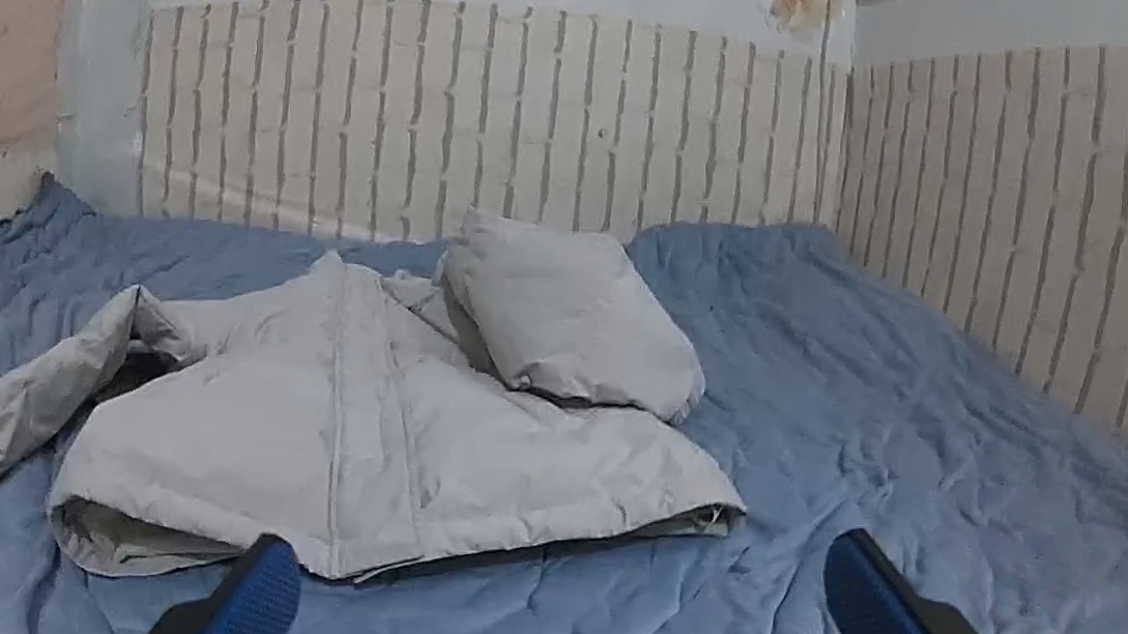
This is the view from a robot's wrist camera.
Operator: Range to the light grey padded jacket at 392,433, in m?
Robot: 0.53 m.
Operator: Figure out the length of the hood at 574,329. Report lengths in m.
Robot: About 0.30 m, I think.
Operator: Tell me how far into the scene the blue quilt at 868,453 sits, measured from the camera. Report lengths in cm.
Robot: Estimated at 66 cm.
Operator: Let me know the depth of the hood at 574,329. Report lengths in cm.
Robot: 65 cm from the camera.
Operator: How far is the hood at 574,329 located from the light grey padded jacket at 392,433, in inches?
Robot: About 9 in apart.
